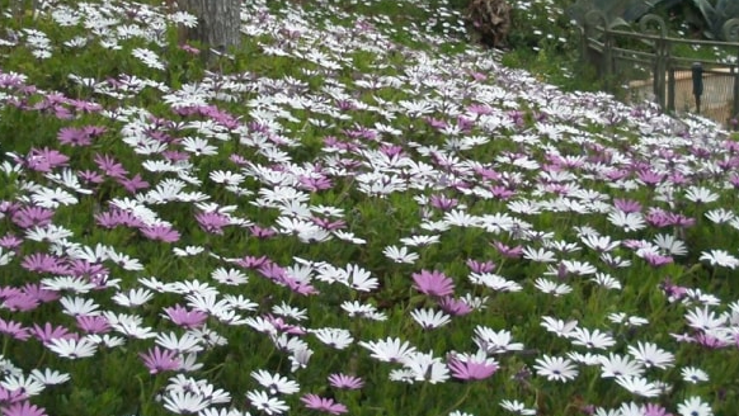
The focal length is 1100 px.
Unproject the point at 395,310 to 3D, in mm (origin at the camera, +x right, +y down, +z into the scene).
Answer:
(69, 271, 2907)

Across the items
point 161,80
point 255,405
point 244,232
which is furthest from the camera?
point 161,80

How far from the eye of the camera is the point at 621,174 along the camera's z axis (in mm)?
4164

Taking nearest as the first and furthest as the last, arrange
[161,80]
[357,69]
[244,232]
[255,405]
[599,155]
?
[255,405]
[244,232]
[599,155]
[161,80]
[357,69]

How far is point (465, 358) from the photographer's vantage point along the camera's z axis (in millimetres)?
2446

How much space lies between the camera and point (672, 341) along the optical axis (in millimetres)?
2879

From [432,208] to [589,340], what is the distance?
1256mm

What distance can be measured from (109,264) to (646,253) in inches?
59.6

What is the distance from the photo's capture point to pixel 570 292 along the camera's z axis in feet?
9.76

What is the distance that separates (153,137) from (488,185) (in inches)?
48.2

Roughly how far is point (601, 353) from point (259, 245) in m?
1.08

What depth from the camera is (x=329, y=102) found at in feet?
17.2

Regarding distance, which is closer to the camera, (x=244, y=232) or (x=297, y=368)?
(x=297, y=368)

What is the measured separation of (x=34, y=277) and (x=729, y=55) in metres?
12.5

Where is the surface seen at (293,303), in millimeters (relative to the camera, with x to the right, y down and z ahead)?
(-199, 252, 2888)

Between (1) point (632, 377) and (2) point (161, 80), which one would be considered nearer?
(1) point (632, 377)

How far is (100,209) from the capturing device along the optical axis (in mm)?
3568

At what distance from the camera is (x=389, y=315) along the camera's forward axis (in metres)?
3.01

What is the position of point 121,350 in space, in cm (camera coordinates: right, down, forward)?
(-56, 32, 247)

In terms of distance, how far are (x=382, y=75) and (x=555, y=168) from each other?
244 cm

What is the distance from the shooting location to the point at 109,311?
2632 mm

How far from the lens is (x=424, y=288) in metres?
2.67

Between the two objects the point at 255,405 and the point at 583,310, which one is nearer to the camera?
the point at 255,405
